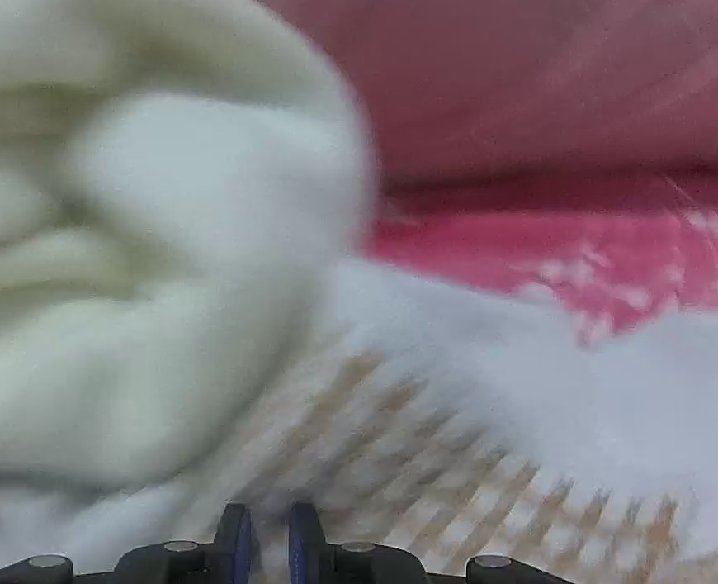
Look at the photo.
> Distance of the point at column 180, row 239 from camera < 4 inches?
no
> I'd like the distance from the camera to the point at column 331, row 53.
approx. 24.9 centimeters
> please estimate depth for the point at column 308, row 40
approx. 24.2 centimeters
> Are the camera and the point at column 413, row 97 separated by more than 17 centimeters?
yes
